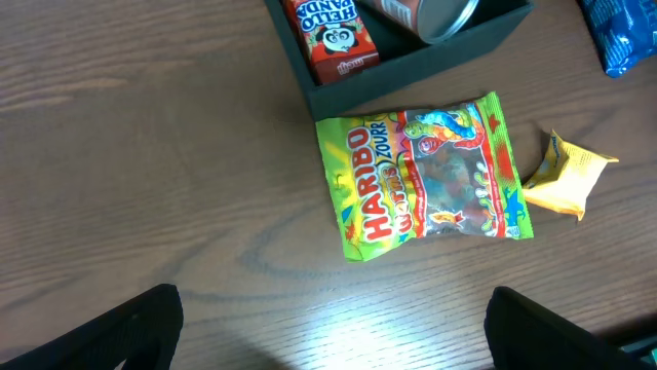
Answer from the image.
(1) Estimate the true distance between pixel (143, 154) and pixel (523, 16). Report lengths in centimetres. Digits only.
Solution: 37.9
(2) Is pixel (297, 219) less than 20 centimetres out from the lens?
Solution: No
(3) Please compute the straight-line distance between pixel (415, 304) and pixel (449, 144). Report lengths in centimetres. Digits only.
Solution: 15.6
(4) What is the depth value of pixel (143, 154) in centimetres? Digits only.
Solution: 34.0
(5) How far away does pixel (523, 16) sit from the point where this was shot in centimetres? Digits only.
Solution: 28.2
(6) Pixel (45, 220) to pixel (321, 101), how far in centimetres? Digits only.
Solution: 30.3
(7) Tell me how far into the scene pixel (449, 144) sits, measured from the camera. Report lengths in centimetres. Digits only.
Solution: 31.0
